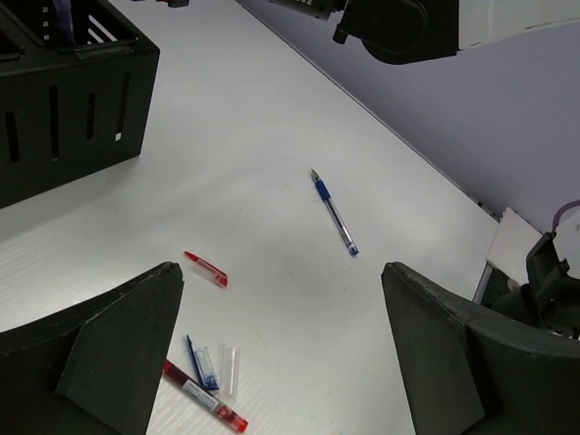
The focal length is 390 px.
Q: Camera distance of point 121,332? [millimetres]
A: 100
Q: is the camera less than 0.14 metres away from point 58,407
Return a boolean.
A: true
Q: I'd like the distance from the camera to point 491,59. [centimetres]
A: 62.0
